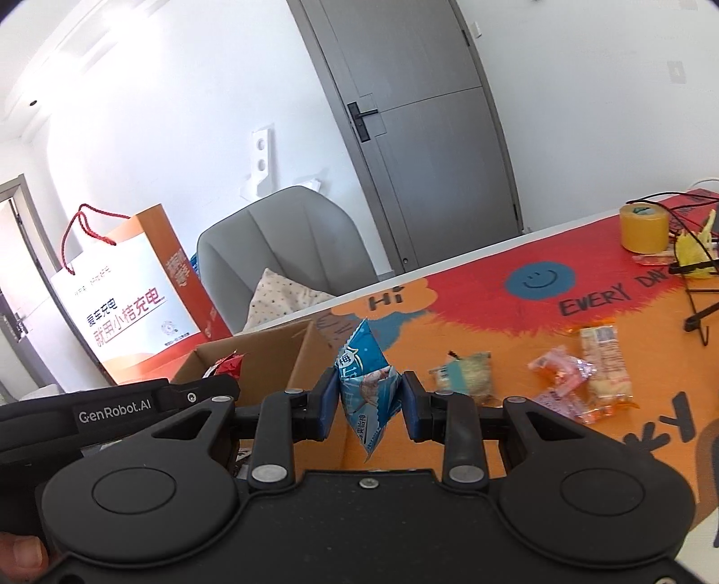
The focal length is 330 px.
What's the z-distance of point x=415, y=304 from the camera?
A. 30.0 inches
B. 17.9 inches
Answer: B.
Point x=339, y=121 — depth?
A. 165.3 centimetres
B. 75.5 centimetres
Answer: A.
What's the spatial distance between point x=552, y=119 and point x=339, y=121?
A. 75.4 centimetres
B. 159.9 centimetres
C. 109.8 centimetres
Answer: C.
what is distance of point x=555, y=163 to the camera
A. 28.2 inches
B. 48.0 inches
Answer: B.
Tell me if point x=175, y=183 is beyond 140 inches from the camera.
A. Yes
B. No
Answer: B.
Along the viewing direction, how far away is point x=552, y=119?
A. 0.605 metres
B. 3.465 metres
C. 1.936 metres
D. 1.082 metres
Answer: D.
